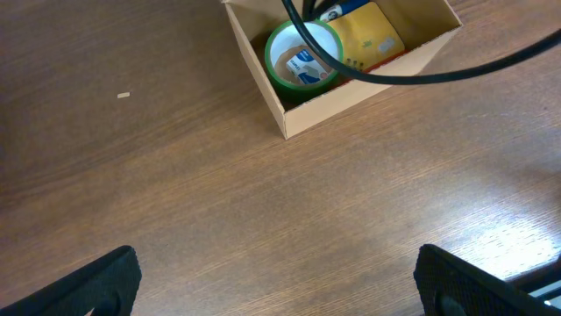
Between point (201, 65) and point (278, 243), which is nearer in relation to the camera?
point (278, 243)

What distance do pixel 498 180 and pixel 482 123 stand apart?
0.235 feet

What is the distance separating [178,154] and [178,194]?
0.166 ft

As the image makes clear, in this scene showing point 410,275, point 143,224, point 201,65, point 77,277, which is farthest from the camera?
point 201,65

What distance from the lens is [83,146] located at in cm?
37.6

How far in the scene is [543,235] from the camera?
0.326 metres

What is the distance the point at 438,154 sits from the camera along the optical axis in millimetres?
347

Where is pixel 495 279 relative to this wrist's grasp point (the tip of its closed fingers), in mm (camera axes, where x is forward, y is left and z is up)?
(-26, -54, 4)

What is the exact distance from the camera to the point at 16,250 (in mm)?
359

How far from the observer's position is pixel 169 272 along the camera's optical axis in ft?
1.131

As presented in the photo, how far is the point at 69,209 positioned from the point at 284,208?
0.277m

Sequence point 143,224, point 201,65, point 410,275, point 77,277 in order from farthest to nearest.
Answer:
point 201,65 > point 143,224 > point 410,275 > point 77,277

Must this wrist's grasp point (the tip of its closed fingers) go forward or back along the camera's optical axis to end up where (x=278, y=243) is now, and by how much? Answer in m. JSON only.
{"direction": "forward", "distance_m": 0.247}

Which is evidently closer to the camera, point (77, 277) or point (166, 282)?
point (77, 277)

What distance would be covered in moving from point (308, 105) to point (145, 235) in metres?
0.256

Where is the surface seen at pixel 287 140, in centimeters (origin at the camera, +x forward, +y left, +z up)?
(36.0, -0.8, 2.4)

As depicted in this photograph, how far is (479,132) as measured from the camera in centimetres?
34.8

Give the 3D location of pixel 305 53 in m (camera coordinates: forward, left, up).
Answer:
(0.363, -0.031, 0.134)

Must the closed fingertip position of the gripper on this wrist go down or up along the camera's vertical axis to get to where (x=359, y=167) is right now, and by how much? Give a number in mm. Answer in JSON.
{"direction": "up", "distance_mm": 23}

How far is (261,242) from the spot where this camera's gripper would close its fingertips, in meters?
0.259

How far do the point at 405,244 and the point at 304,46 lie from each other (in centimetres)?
27.6

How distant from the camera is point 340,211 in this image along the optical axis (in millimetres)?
344

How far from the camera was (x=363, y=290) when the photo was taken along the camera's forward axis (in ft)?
1.080

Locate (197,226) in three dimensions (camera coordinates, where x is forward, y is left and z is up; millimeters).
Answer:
(351, 103, -83)

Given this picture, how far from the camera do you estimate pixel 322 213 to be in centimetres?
34.5

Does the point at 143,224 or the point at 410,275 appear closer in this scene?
the point at 410,275

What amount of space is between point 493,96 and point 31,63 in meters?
0.627
